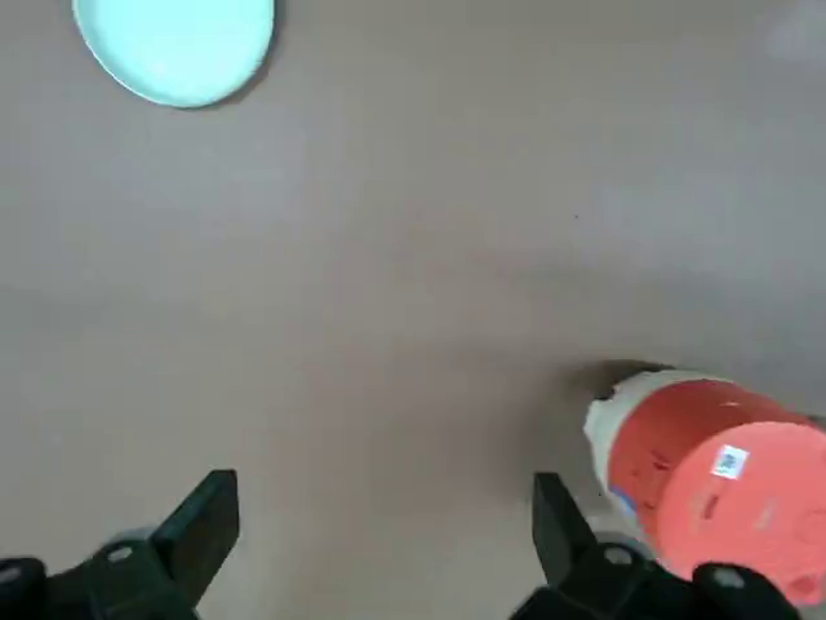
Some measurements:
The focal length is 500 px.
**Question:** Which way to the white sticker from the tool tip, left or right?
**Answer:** Right for the white sticker.

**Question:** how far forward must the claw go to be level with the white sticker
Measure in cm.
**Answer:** I'd say 24.4 cm.

